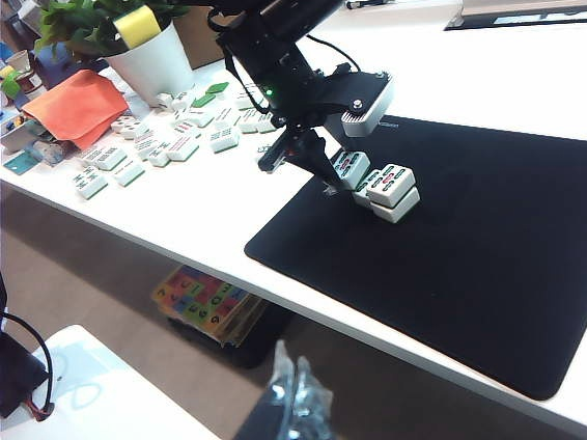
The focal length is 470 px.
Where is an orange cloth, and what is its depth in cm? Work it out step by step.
Position in the image: (78, 104)
Endpoints: (51, 133), (106, 78)
Size in the image = √((106 − 51)² + (133 − 78)²) = 78 px
Physical size ≈ 15.5 cm
Depth = focal length × physical size ÷ size in the image = 470 × 15.5 ÷ 78 = 93.4 cm
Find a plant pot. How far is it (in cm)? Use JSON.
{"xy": [162, 60], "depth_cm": 92.8}
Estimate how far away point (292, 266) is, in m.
0.516
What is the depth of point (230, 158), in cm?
74.5
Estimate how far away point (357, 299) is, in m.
0.452
